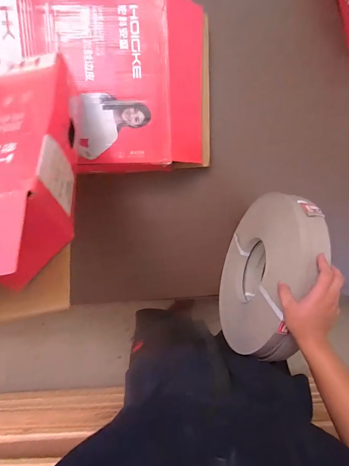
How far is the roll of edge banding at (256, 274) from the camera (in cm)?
65.0
